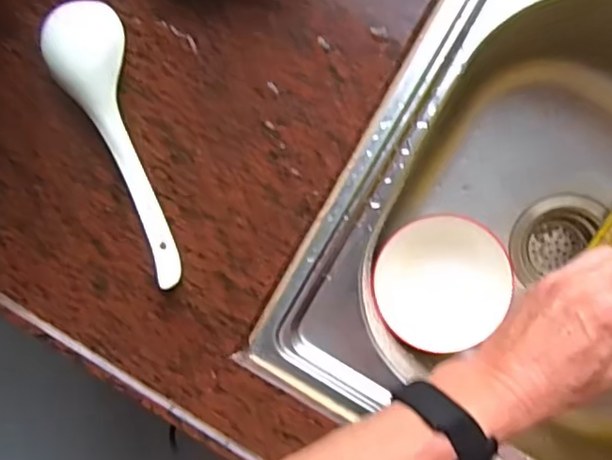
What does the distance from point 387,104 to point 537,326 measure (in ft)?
0.634

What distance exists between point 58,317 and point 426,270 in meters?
0.335

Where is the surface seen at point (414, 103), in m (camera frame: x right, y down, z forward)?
(0.080, -0.094, 0.480)

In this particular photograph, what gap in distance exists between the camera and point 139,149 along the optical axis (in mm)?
498

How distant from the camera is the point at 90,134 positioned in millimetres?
501

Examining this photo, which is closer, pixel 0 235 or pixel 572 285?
pixel 572 285

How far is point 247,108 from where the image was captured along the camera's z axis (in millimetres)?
486

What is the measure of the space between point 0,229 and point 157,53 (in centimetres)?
19.2

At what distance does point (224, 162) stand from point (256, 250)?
2.85 inches

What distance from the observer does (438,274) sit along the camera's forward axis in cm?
61.1

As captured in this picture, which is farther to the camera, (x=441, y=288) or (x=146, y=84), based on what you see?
(x=441, y=288)

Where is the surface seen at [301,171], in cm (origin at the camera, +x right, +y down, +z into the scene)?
(-0.4, -4.3, 48.2)

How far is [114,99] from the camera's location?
18.98 inches

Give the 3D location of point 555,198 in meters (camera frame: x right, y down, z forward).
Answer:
(0.255, -0.032, 0.656)

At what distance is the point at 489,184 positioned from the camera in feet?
2.151

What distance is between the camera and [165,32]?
19.55 inches

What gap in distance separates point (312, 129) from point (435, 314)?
233mm

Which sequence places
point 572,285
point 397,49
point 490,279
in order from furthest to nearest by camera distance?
point 490,279, point 397,49, point 572,285

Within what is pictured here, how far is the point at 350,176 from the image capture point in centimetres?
48.3

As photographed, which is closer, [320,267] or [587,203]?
[320,267]

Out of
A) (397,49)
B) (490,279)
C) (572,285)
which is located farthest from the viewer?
(490,279)

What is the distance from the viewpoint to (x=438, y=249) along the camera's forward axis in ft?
2.005

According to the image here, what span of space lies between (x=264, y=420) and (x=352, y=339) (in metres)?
0.094
